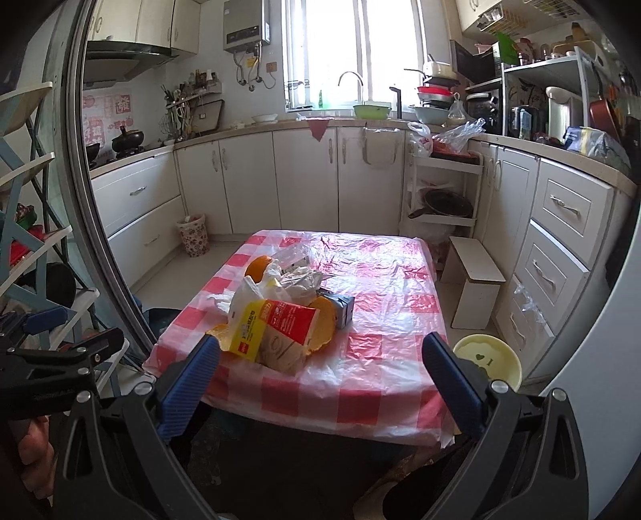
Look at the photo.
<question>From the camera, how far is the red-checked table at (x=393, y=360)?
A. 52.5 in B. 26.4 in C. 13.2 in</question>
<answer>C</answer>
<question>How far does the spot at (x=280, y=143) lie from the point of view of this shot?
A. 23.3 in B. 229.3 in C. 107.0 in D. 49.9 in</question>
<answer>D</answer>
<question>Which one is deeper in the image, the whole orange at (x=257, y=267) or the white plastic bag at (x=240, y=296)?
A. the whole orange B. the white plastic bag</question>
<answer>A</answer>
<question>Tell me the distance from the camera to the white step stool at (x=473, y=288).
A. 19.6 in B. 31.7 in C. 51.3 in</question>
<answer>B</answer>
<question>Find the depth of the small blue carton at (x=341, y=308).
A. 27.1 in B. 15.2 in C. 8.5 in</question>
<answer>B</answer>
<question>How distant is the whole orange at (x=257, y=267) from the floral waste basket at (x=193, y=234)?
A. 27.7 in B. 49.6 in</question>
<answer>B</answer>
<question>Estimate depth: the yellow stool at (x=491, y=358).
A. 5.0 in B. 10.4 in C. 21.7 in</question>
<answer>C</answer>
